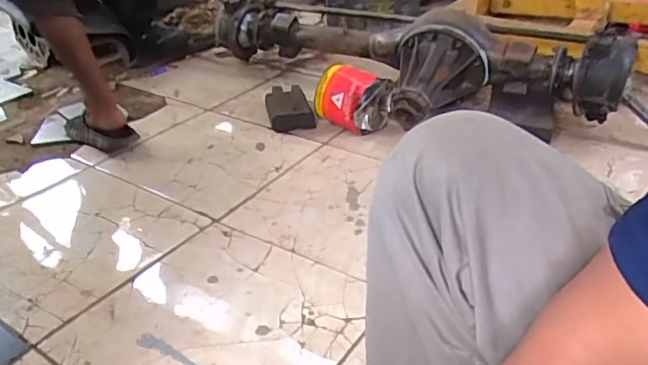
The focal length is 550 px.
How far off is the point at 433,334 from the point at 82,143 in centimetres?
117.9

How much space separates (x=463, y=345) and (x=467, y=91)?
126.8 cm

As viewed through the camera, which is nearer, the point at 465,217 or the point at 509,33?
the point at 465,217

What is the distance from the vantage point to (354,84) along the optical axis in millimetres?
1386

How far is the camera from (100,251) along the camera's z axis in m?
0.997

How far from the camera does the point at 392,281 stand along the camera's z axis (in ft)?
1.396

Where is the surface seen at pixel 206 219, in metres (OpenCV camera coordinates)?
(-0.237, 0.074, 1.101)

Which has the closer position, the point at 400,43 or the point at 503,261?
the point at 503,261

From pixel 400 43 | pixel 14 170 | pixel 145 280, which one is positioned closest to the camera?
pixel 145 280

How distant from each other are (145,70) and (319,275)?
1.092m

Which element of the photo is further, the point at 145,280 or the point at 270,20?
the point at 270,20

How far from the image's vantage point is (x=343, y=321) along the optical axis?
0.865 metres

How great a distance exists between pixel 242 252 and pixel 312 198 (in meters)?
0.231

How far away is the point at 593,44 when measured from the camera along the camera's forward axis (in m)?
1.316

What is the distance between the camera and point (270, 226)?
1.091 meters

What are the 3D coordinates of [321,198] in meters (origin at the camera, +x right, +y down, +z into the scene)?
(-0.006, 0.034, 1.188)

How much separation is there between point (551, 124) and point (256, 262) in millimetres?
811

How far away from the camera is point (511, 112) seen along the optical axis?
140.0 cm

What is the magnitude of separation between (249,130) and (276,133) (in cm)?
8.6

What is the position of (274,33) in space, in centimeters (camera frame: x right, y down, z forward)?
(-15.4, -46.3, 170.2)

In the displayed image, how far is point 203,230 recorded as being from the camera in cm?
107.3

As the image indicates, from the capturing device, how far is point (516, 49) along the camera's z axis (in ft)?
4.599

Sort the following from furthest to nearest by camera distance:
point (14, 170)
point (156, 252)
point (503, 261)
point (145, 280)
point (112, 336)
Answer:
point (14, 170)
point (156, 252)
point (145, 280)
point (112, 336)
point (503, 261)
